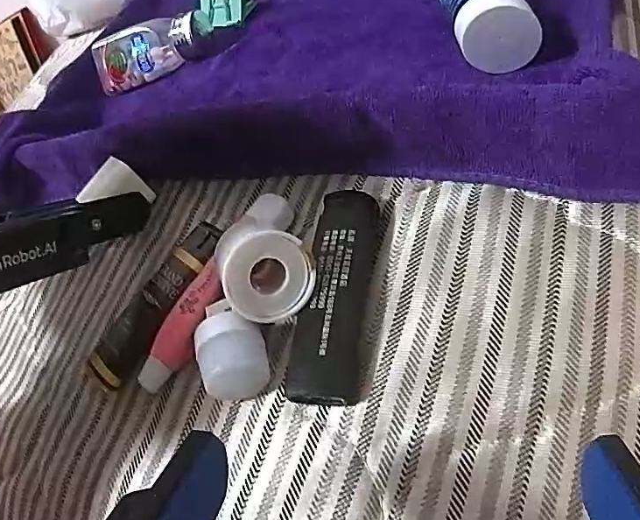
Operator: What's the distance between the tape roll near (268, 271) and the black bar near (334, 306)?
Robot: 24 millimetres
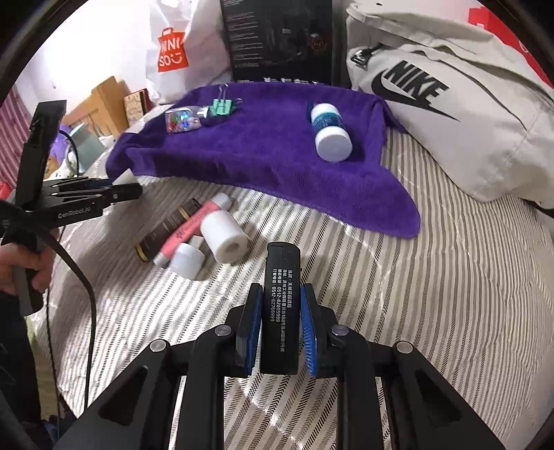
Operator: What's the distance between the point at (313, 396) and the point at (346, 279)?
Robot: 86 millimetres
